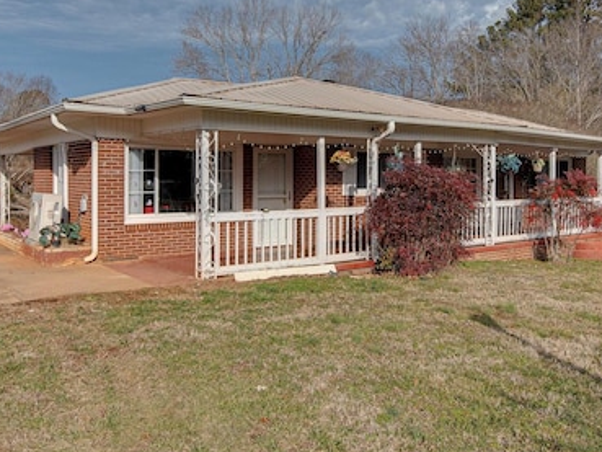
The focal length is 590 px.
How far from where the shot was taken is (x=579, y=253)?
39.6 feet

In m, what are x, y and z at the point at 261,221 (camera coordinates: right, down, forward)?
(-0.56, -0.08, 8.94)

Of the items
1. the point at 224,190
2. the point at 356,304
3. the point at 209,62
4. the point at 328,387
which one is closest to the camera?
the point at 328,387

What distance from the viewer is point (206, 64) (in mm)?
37397

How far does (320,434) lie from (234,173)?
8.43 meters

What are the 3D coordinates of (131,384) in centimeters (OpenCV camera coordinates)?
(-126, 118, 467)

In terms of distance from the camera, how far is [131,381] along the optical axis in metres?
4.74

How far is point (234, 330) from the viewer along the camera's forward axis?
6059 mm

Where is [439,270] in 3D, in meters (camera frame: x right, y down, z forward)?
(2.25, 0.71, 9.44)

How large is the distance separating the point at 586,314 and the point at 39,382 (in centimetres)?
559

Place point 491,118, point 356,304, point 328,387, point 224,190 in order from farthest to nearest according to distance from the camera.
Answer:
point 491,118, point 224,190, point 356,304, point 328,387

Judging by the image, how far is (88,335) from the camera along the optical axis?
6.02 m

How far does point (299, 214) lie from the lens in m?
9.04

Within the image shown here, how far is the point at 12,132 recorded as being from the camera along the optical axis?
48.5ft

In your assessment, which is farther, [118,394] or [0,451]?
[118,394]

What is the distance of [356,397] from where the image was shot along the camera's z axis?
4.23 meters

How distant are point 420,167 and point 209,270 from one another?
348cm

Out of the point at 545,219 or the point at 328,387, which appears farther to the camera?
the point at 545,219

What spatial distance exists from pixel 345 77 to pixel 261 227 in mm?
28869

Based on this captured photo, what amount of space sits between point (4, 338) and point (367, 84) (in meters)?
31.5

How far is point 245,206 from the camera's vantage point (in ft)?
38.7

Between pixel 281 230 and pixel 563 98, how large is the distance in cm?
2090
